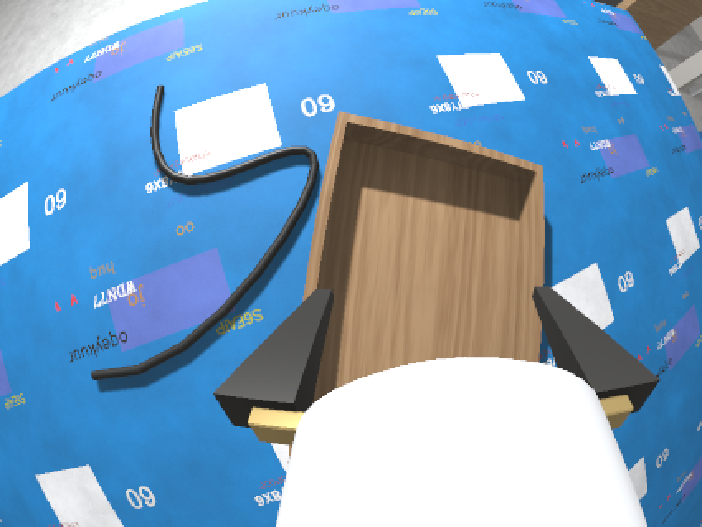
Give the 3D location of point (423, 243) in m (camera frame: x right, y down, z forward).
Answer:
(0.045, -0.012, 0.212)

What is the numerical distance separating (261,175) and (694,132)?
22.09 inches

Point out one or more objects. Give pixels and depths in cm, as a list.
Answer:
- tray (423, 251): 21.1 cm

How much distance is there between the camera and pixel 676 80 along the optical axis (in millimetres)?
1294

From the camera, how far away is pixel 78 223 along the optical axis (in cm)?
18.8

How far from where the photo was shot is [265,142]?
212mm

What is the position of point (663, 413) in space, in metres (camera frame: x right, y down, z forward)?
(0.296, 0.155, 0.220)

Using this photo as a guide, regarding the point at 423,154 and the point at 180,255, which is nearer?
the point at 180,255

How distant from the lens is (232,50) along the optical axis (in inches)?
8.66

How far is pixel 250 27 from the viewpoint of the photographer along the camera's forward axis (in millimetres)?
225

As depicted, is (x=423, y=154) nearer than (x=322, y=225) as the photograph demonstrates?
No

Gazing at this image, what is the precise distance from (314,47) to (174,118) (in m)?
0.114

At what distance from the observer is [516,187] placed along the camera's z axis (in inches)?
8.95

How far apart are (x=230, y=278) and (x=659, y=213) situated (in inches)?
15.41

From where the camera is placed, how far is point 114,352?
18.1 cm

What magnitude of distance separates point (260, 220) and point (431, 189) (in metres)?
0.110

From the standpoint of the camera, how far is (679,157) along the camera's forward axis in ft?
0.909
